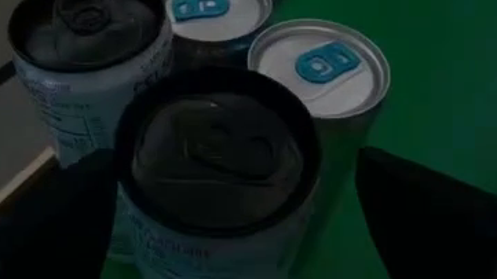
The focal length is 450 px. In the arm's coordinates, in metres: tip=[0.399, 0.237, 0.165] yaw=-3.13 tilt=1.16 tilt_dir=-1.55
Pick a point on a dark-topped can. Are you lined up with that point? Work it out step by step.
Dark-topped can: pixel (214, 171)
Spot straight below the gripper: (231, 183)
Error right in the image ≈ -0.005 m
Error up in the image ≈ 0.004 m
Image right, in the arm's axes = (cos(yaw), sin(yaw)) = (cos(-3.13), sin(-3.13)) = (-1.000, -0.012)
Image up, in the arm's axes = (-sin(yaw), cos(yaw)) = (0.012, -1.000)
Move = error right · image right + error up · image up = -0.005 · (-1.000, -0.012) + 0.004 · (0.012, -1.000) = (0.005, -0.004) m
Goal = tip + move = (0.399, 0.237) + (0.005, -0.004) = (0.404, 0.233) m
Distance to move = √(0.005² + (-0.004)²) = 0.006 m
Lined up (within 0.02 m)? 0.006 < 0.02, so yes
